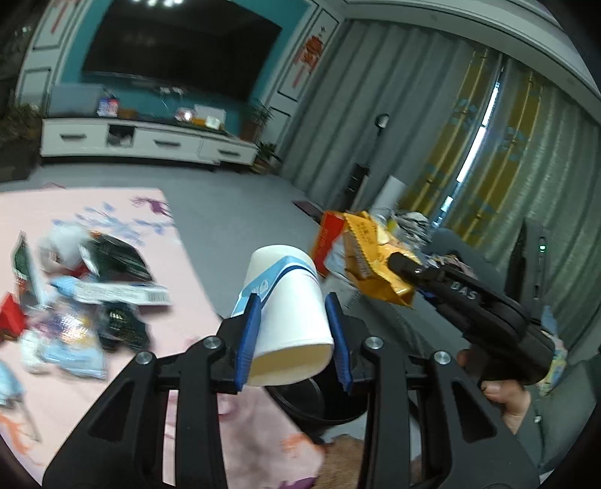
(1) need distance the pink mat at <112, 210> to the white TV cabinet at <142, 138>
In meters, please. Leave out the unit.
Solution: 1.46
(2) need distance the white paper cup at <289, 312> to the spot at <324, 174>
In meters, please. Leave out the unit.
Solution: 2.40
(3) need distance the spot at <276, 92> to the spot at <458, 208>
In meters, please. Leave out the unit.
Solution: 2.11
